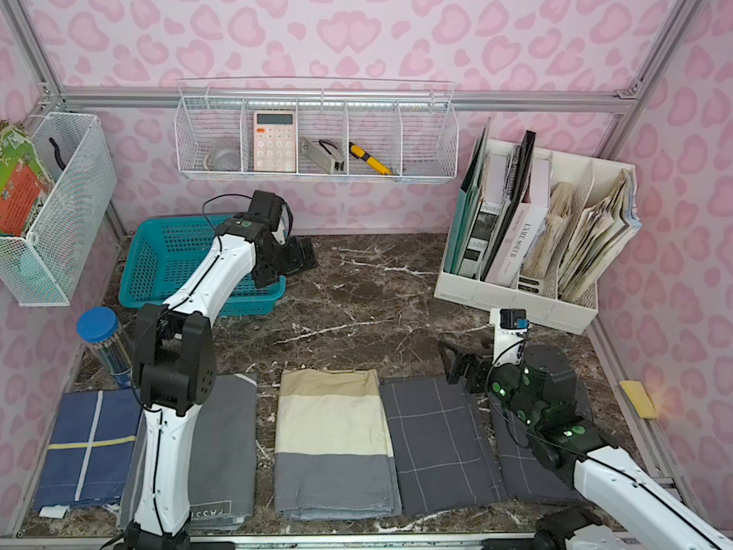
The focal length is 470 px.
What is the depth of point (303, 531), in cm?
78.6
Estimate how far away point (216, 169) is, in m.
0.984
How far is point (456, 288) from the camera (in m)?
1.033
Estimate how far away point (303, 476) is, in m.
0.824
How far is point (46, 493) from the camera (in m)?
0.823
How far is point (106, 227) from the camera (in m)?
1.212
